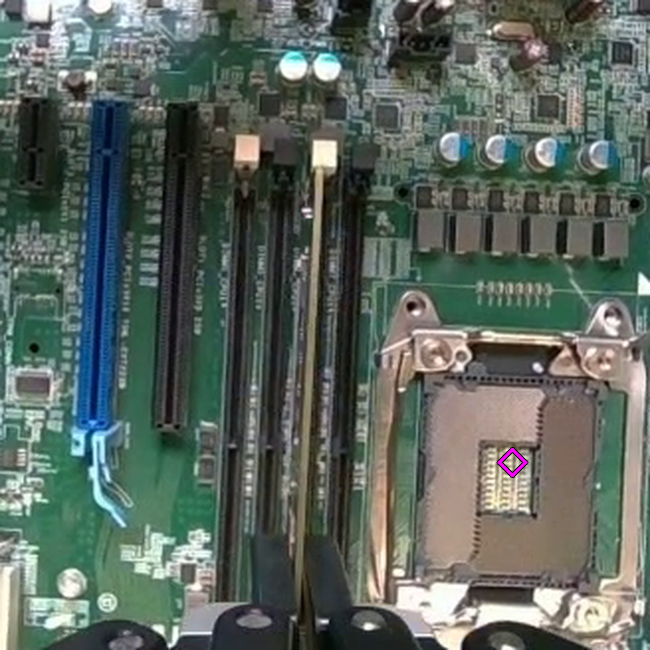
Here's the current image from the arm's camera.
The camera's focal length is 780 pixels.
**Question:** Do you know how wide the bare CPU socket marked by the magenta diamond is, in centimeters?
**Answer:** Probably around 4.8cm.

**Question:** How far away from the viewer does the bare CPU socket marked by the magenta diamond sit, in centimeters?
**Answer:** The camera is 22.0cm from the bare CPU socket marked by the magenta diamond.

